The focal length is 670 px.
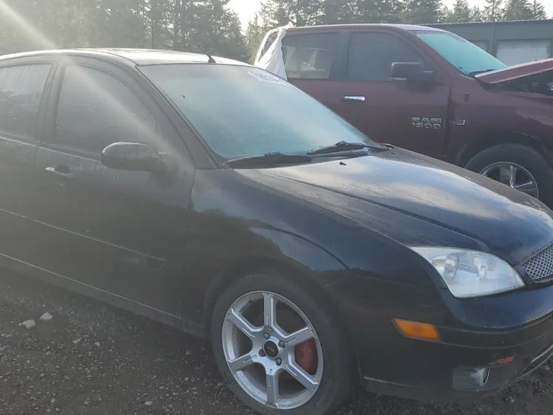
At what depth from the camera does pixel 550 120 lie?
5.83m

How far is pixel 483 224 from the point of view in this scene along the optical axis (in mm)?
3032

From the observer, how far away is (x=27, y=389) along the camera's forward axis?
3250 mm

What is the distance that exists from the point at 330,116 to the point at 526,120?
7.79 ft

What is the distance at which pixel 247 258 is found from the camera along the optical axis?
3013 mm

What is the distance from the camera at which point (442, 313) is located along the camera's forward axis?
266cm

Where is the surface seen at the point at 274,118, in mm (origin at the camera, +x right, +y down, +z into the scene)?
(-14, -514, 3899)

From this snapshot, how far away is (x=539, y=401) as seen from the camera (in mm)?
3295

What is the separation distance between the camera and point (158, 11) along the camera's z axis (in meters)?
47.5

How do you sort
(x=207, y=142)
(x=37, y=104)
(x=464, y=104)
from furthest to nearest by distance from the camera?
(x=464, y=104)
(x=37, y=104)
(x=207, y=142)

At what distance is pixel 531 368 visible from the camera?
9.60ft

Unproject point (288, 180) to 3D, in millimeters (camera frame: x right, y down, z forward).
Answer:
(55, -126, 3153)

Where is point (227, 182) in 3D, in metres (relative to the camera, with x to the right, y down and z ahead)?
(-0.23, -0.12, 3.15)

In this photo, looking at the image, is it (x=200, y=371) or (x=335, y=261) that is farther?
(x=200, y=371)

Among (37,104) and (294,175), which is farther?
(37,104)

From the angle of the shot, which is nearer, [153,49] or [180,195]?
[180,195]

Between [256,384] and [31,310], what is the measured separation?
189 cm

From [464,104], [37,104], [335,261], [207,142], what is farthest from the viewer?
[464,104]

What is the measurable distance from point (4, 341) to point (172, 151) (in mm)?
1581

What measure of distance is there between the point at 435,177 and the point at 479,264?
897 millimetres

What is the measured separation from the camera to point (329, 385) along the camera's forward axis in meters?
2.85

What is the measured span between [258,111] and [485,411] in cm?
199

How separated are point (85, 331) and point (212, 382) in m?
1.02
